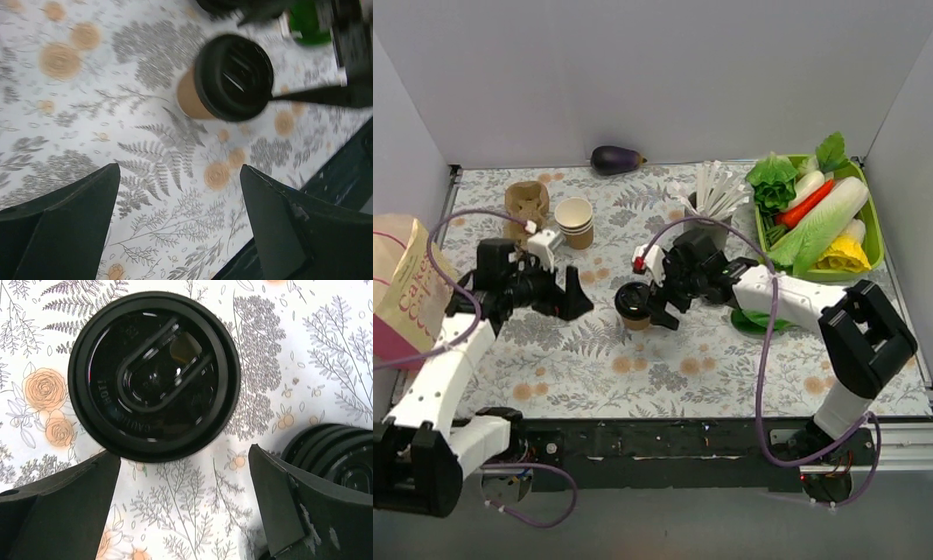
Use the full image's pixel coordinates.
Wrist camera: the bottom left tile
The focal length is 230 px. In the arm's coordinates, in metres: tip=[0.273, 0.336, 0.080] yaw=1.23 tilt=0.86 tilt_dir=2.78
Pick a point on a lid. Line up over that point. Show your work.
Lid: at (154, 376)
Spot straight below the gripper: (184, 452)
Error right in the picture ≈ -0.015 m
Error up in the picture ≈ 0.042 m
Picture right, in the arm's axes = (cos(yaw), sin(yaw)) = (cos(1.23), sin(1.23)) = (0.334, 0.942)
Picture up, in the arm's axes = (-sin(yaw), cos(yaw)) = (-0.942, 0.334)
Move = error right × picture right + error up × picture up = -0.015 × (0.334, 0.942) + 0.042 × (-0.942, 0.334) = (-0.045, 0.000) m
New position = tip + move = (0.273, 0.336) + (-0.045, 0.000) = (0.228, 0.336) m
Distance to move = √((-0.045)² + 0.000²) = 0.045 m
Already lined up (within 0.02 m)? 0.045 ≥ 0.02, so no
